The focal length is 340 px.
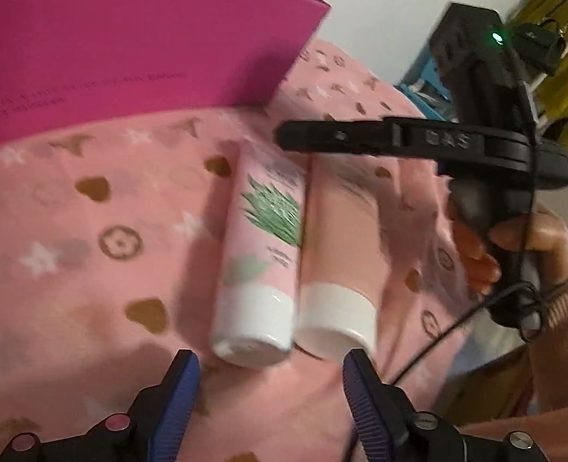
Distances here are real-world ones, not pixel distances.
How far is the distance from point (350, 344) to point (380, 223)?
0.110 meters

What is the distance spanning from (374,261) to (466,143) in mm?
79

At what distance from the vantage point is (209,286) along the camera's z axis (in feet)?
0.496

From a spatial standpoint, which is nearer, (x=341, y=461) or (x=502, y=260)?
(x=341, y=461)

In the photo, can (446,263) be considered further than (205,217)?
Yes

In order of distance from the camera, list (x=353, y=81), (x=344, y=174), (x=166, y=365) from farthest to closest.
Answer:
(x=353, y=81) > (x=344, y=174) > (x=166, y=365)

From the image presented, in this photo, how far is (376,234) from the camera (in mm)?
196

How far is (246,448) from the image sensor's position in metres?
0.112

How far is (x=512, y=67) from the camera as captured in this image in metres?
0.147

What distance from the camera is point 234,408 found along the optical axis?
120 millimetres

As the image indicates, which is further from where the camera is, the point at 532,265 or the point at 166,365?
the point at 532,265

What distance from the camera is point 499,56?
14.9cm

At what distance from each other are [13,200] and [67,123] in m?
0.064

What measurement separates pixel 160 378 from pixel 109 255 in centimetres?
6.0

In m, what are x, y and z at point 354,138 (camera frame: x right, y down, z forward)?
(0.035, -0.047, 0.162)

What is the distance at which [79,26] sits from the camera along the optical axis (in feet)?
0.401

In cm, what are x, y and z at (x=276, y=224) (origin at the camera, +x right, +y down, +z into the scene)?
(-0.3, -0.3, 15.7)

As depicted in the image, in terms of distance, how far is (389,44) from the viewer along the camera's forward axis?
0.692 metres

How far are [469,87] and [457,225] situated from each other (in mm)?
88

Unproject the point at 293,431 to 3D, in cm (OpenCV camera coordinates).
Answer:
(0.5, 8.3, 12.4)

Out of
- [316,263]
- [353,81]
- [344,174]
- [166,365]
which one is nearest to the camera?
[166,365]

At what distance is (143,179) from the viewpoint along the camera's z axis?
172 millimetres

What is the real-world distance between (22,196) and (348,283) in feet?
0.547
